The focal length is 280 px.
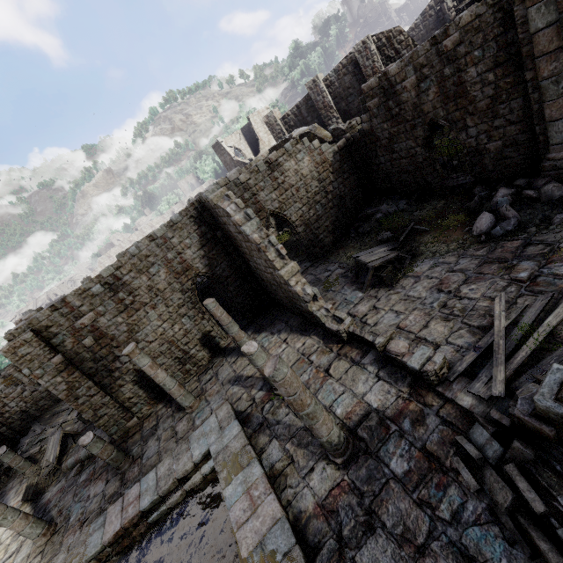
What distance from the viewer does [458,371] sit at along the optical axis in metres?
6.94

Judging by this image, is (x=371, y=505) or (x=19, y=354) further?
(x=19, y=354)

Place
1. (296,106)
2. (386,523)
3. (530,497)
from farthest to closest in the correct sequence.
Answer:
(296,106)
(386,523)
(530,497)

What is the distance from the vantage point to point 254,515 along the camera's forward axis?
6773mm

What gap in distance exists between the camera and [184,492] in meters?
9.38

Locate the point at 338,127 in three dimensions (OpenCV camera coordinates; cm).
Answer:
(336, -910, 1669)

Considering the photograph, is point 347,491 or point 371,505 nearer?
point 371,505

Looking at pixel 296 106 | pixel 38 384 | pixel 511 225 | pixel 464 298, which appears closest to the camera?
pixel 464 298

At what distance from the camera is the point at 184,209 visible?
45.6 feet

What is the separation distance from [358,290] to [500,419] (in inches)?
295

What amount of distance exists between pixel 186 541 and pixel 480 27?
18.3m

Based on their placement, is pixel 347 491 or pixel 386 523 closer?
pixel 386 523

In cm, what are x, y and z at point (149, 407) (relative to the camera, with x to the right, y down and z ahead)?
(-683, 655, 1461)

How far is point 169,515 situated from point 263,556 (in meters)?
4.61

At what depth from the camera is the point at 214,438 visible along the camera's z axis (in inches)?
383

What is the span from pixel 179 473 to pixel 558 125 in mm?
16764

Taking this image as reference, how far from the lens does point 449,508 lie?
17.1 feet

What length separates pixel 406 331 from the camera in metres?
9.18

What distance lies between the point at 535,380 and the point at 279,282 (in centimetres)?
840

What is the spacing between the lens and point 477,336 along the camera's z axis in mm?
7641

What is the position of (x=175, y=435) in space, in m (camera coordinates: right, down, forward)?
(-4.38, 6.38, 11.62)

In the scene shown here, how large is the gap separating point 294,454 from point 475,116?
45.5 feet

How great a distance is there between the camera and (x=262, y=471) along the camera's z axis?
25.1 ft
